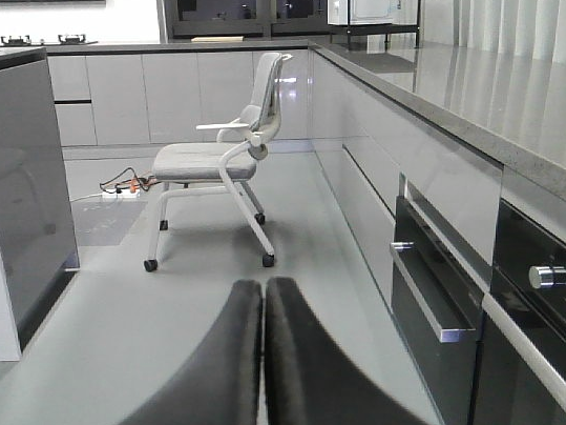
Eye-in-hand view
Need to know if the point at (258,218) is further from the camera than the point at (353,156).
yes

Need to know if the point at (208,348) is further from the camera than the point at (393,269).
no

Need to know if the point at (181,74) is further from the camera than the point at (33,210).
yes

